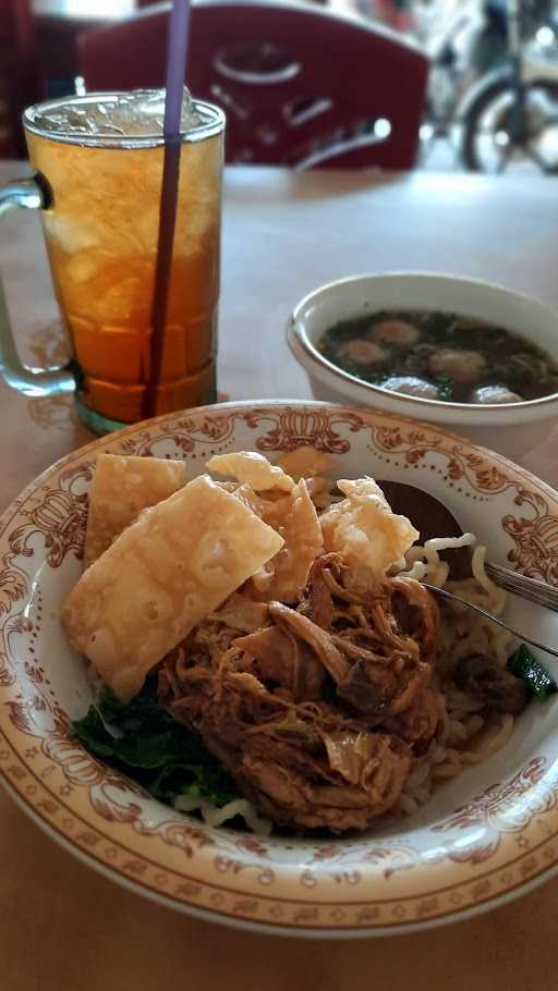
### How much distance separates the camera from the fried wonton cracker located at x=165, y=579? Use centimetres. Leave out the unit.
46.4

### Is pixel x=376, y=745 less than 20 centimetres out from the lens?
no

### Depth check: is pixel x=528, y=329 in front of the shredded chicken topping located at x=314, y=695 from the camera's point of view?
no

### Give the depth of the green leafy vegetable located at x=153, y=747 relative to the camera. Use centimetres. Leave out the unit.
44.3

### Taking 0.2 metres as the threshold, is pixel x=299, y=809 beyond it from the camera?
yes

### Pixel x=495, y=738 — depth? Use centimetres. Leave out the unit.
45.6

